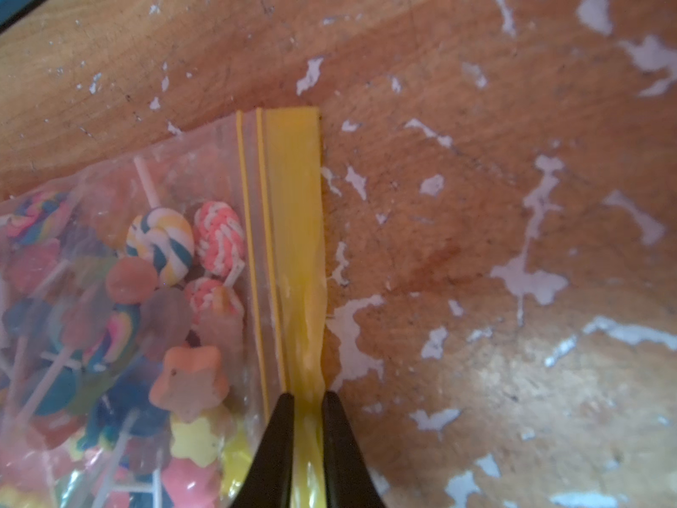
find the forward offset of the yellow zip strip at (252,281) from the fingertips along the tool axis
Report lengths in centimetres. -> The yellow zip strip at (252,281) is 2.0 centimetres ahead.
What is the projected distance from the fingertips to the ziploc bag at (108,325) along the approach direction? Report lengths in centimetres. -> 1.3 centimetres in the pointing direction.
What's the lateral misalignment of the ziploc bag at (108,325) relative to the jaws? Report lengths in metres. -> Probably 0.067 metres to the left.
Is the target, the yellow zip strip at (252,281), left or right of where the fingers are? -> Left, I think.
